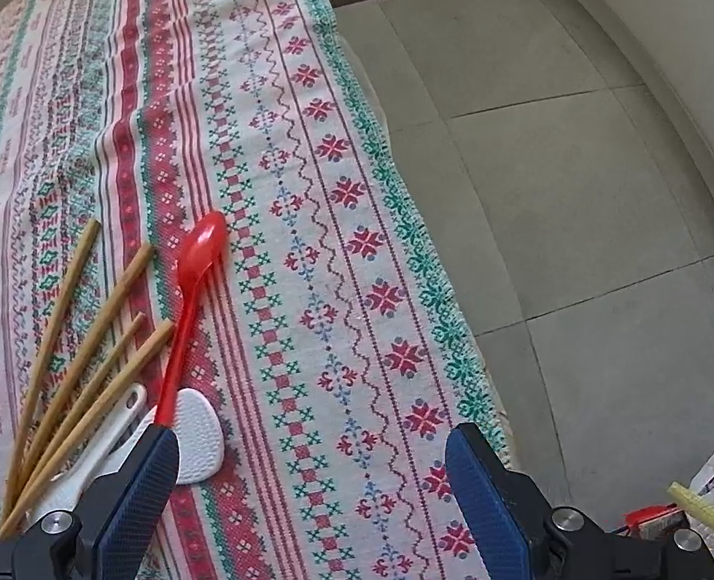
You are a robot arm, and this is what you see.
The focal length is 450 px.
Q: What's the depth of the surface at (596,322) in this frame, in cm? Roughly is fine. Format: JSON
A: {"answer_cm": 49}
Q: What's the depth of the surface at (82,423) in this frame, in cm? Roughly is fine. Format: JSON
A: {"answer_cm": 20}
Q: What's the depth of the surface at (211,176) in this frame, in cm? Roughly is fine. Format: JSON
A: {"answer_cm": 24}
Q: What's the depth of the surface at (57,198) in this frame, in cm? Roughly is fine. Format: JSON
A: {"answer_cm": 25}
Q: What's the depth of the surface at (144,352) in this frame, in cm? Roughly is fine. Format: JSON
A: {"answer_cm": 21}
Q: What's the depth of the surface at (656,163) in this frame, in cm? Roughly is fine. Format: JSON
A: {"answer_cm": 54}
